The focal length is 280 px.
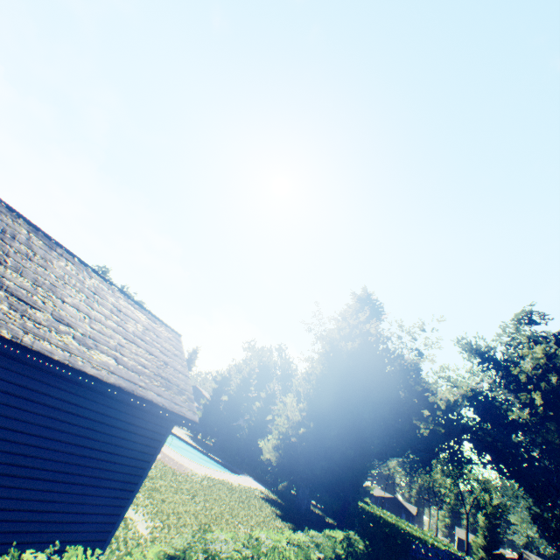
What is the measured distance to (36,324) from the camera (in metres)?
5.29

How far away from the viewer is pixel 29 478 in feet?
17.2

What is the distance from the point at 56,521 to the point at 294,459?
78.5 ft

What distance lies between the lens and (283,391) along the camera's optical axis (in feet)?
216

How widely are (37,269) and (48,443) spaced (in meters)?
3.59

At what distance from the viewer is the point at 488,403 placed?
127ft

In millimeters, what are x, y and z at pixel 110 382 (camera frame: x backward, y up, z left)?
(-6082, -2233, 3678)

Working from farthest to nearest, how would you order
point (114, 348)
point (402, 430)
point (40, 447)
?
1. point (402, 430)
2. point (114, 348)
3. point (40, 447)

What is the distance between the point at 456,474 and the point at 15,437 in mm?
77856

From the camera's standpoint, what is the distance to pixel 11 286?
5.30 m

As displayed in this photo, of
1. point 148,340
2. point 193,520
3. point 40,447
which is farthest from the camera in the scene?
point 193,520

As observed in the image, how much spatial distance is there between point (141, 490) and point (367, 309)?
30.3 m

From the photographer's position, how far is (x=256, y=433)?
4122 centimetres

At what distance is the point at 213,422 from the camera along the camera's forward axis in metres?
44.2

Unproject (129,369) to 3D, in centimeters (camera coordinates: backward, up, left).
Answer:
(-690, -221, 372)

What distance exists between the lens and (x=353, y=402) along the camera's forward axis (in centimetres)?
2877

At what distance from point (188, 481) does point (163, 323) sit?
12594 mm

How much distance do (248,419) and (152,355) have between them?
129 feet

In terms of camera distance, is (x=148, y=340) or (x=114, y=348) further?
(x=148, y=340)

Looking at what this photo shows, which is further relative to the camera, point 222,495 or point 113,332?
point 222,495

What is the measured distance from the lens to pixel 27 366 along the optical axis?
16.6 ft

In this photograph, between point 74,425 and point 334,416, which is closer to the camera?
point 74,425

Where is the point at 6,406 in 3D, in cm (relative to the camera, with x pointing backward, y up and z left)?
(-488, -220, 476)
